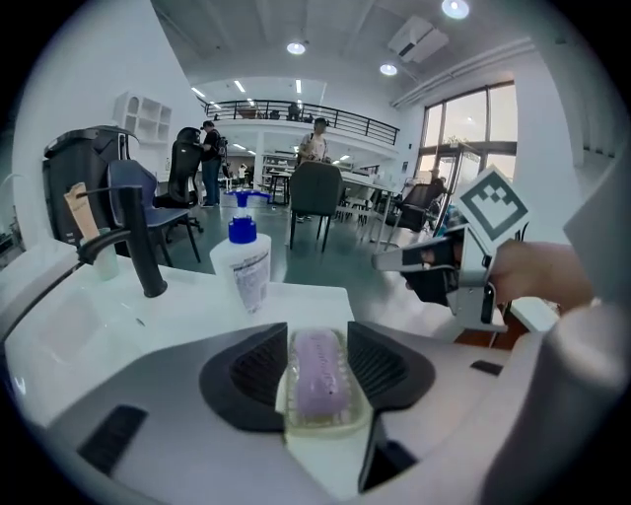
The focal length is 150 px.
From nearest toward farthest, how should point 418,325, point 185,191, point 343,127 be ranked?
point 418,325 → point 185,191 → point 343,127

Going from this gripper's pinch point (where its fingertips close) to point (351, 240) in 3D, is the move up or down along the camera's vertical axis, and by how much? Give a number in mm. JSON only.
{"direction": "up", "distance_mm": 206}

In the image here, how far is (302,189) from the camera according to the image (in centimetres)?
106.7

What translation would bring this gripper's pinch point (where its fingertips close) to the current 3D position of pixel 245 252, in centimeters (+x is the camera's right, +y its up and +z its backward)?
(-8.0, 5.2, -3.4)

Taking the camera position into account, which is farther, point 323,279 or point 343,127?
point 343,127

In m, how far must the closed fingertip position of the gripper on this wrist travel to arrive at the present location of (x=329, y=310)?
0.113

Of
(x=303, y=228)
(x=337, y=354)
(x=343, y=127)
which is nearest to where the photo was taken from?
(x=337, y=354)

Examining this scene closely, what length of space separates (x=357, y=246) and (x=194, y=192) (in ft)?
6.340

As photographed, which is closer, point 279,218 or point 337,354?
point 337,354

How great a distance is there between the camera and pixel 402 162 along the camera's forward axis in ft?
14.035

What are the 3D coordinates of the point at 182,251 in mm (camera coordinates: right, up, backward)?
(-1141, 7, -1029)

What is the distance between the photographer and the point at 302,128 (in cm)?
386.3

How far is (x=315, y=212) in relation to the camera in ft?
3.904

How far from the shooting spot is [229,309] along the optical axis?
0.618 feet

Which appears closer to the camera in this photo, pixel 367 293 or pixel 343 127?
pixel 367 293

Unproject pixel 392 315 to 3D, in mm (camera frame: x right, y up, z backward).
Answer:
(478, -392, -819)

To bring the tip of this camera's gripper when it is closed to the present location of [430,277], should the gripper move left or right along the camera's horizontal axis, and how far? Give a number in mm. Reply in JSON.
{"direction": "right", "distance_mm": 128}

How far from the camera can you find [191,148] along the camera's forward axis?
97.6cm

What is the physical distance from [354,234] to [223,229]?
176.9 cm

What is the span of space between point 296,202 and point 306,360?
1.125 metres

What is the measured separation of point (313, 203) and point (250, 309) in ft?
3.498

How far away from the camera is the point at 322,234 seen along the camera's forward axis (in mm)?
1931

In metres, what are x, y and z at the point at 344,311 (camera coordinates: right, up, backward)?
(0.046, -0.094, -0.224)

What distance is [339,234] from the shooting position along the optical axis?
205.8 centimetres

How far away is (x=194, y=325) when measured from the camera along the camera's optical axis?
0.505ft

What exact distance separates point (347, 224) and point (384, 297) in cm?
187.1

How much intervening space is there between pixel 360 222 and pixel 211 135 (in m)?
3.182
